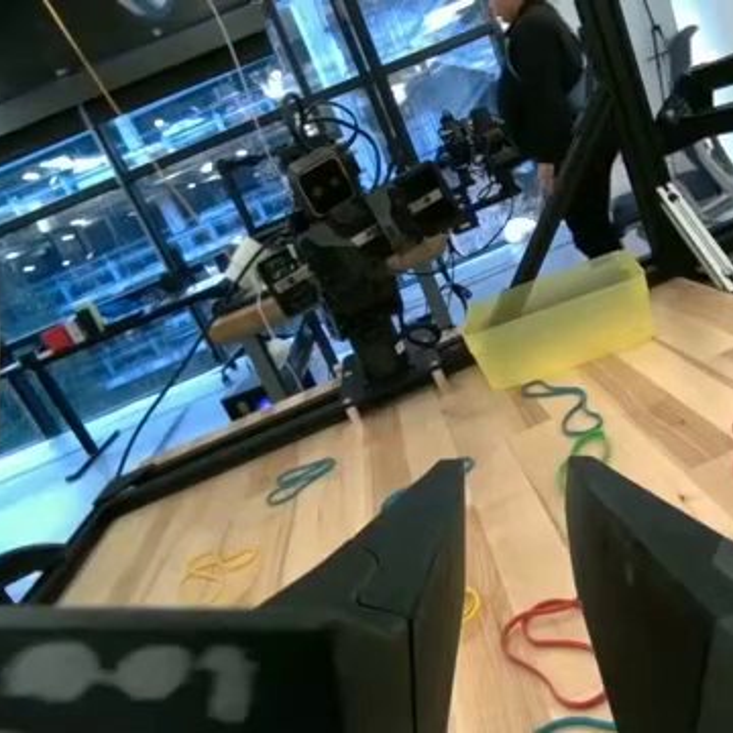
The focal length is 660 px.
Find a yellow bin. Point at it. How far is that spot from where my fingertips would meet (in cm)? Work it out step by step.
Where the fingertips would meet: at (521, 489), depth ≈ 11.0 cm
Yellow bin: at (567, 318), depth ≈ 64.1 cm
Ahead = object depth - fingertip depth = 64.1 - 11.0 = 53.1 cm
Right of the fingertips ≈ 9.3 cm
Down from the fingertips ≈ -7.2 cm
Distance = √(ahead² + right² + down²) = √(53.1² + 9.3² + (-7.2)²) = 54.4 cm
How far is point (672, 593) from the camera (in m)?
0.067
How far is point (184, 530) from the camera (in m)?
0.657
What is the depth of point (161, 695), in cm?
3.6
